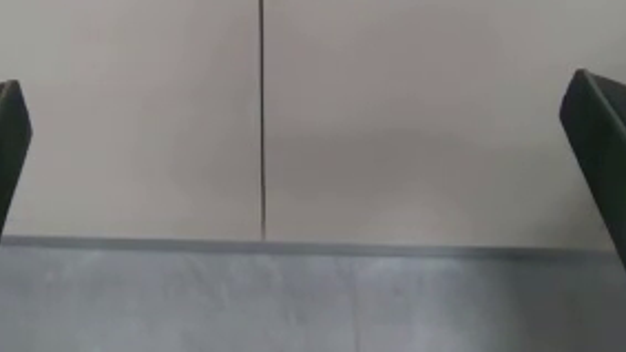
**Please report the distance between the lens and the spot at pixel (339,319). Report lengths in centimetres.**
about 94.1 cm

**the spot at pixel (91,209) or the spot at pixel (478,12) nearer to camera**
the spot at pixel (478,12)

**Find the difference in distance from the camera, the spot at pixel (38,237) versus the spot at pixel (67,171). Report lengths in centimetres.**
about 19.4 cm

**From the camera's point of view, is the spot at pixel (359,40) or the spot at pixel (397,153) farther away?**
the spot at pixel (397,153)

